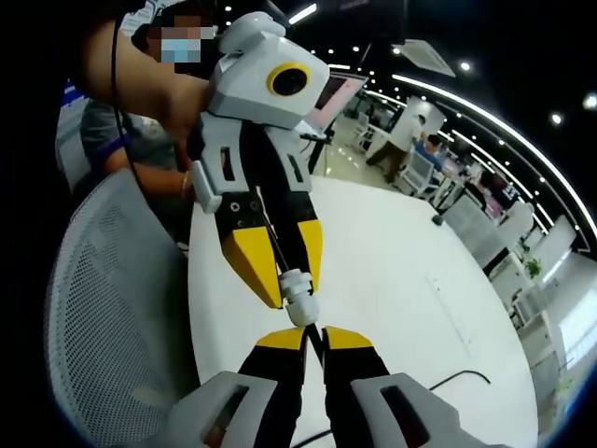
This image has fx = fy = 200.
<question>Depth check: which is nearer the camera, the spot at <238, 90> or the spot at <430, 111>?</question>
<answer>The spot at <238, 90></answer>
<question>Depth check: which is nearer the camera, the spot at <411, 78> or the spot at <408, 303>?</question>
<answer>The spot at <408, 303></answer>
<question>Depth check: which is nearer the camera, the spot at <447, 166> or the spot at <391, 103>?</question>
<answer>The spot at <447, 166></answer>
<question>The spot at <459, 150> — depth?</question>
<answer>252 cm</answer>
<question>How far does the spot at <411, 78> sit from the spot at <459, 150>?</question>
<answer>231 cm</answer>
